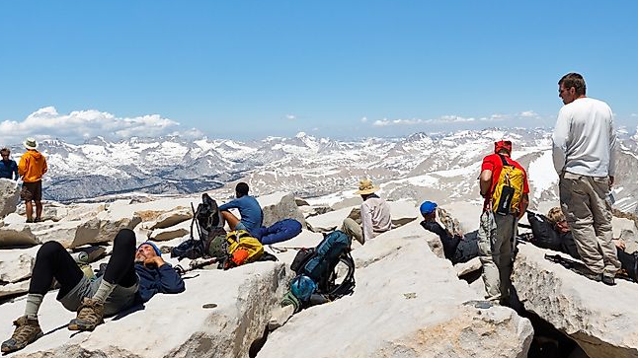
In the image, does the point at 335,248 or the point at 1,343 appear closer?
the point at 1,343

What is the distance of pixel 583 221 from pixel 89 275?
349 inches

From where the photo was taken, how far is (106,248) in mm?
14323

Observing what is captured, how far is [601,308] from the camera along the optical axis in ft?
22.4

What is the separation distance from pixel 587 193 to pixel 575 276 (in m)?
1.51

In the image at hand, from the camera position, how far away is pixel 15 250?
40.3 ft

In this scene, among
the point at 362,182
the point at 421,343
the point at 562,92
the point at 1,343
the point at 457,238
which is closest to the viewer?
the point at 421,343

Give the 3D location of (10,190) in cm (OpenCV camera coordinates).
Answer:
(-1138, 44, 1729)

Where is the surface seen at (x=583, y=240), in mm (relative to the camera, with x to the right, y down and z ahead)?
(4822, 1118, 8383)

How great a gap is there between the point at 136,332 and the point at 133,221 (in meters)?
11.7

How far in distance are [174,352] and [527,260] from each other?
263 inches

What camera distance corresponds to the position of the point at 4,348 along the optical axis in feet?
20.7

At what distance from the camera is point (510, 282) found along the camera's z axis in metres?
9.62

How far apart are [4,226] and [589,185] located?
15.2 m

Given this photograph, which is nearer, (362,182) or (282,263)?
(282,263)

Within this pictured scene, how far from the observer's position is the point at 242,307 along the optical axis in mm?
7478

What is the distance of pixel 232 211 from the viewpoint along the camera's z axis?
618 inches

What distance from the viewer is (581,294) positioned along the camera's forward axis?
722 cm

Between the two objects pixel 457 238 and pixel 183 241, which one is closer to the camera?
pixel 457 238

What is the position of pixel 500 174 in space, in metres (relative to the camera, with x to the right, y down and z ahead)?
(3.49, -0.09, 8.85)

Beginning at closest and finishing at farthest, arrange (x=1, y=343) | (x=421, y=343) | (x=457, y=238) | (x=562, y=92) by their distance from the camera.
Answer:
(x=421, y=343) < (x=1, y=343) < (x=562, y=92) < (x=457, y=238)

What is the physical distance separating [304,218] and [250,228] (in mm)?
6405

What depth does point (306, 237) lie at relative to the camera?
15735mm
